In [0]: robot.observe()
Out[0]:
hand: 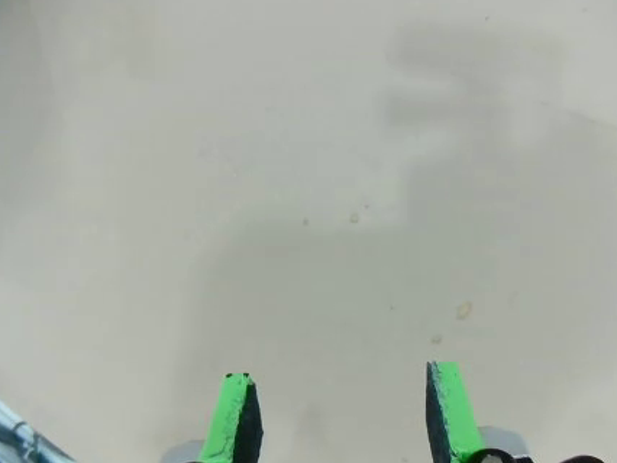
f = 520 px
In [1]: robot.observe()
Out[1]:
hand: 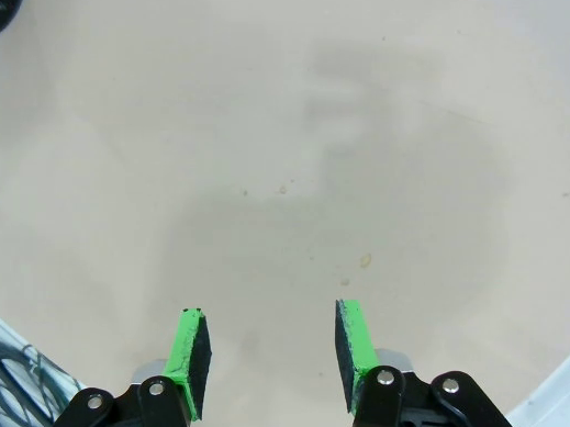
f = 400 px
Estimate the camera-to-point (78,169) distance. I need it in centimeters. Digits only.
28.8
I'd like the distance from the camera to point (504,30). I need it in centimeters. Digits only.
23.0
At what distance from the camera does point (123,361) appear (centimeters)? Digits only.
34.2
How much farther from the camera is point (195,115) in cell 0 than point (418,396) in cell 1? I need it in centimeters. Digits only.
17.4
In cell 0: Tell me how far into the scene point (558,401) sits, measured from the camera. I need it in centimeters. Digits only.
28.6
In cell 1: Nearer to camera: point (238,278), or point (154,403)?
point (154,403)
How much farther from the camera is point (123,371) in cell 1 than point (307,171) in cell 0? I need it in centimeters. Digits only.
6.9
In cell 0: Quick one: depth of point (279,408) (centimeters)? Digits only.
32.2
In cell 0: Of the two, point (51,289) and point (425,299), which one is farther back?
point (51,289)
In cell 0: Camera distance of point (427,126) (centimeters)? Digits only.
26.0
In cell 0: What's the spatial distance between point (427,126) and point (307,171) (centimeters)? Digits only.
6.7
